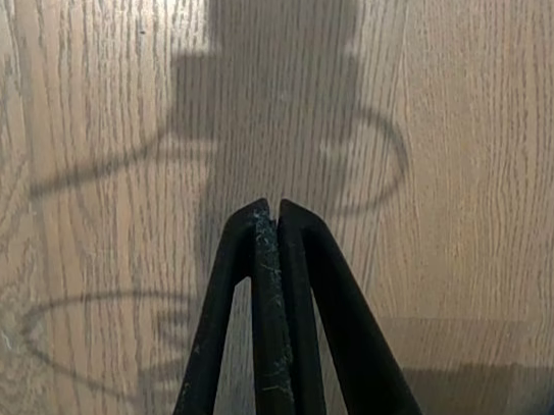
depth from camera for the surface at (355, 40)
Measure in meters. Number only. 0.458
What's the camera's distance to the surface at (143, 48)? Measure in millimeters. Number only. 447
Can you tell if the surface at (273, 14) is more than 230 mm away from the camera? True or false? true
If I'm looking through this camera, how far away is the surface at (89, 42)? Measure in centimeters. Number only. 44.2
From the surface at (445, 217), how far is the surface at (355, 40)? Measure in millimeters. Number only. 147
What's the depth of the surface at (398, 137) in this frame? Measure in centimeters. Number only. 48.3
